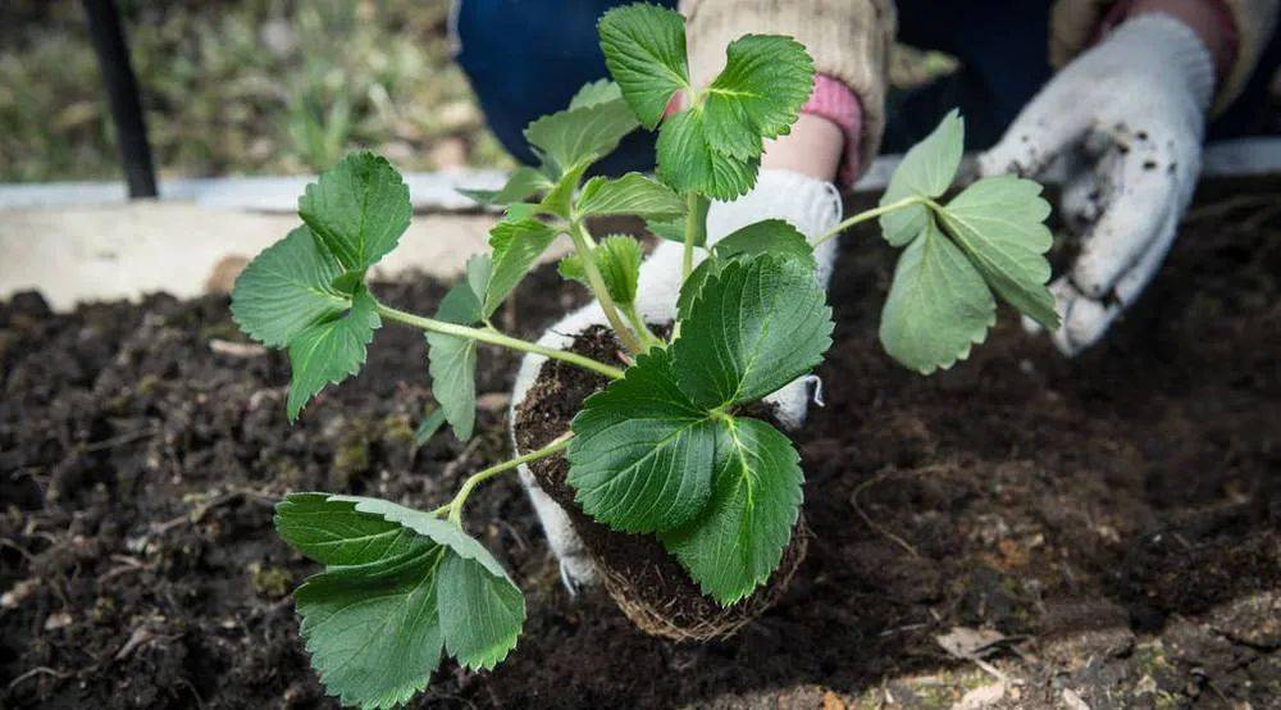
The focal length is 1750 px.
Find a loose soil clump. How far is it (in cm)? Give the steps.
Location: (624, 551)
Edge pixels: (534, 382), (716, 636)
Apparent size = sqrt((716 - 534)^2 + (636 - 382)^2) = 312 px
Actual size ≈ 11.4 cm
Distance = focal length * actual size / apparent size = 1750 * 11.4 / 312 = 63.9 cm
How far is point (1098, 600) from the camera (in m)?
0.712
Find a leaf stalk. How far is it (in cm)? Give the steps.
Location: (496, 338)
Edge pixels: (375, 308), (621, 372)
Apparent size = sqrt((621 - 375)^2 + (372 - 308)^2) = 254 px
Actual size ≈ 8.7 cm
Distance = focal length * actual size / apparent size = 1750 * 8.7 / 254 = 59.9 cm
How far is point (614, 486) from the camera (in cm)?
55.6
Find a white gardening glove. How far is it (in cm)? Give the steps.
Location: (661, 308)
Edge pixels: (534, 508), (803, 177)
Apparent size = sqrt((803 - 534)^2 + (508 - 177)^2) = 427 px
Actual size ≈ 17.3 cm
Distance = focal length * actual size / apparent size = 1750 * 17.3 / 427 = 70.9 cm
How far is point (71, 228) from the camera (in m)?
0.971
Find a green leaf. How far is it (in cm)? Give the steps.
Location: (423, 527)
Edge pixels: (290, 496), (505, 570)
Apparent size = sqrt((505 - 290)^2 + (570 - 496)^2) = 227 px
Actual size ≈ 7.2 cm
Distance = focal length * actual size / apparent size = 1750 * 7.2 / 227 = 55.5 cm
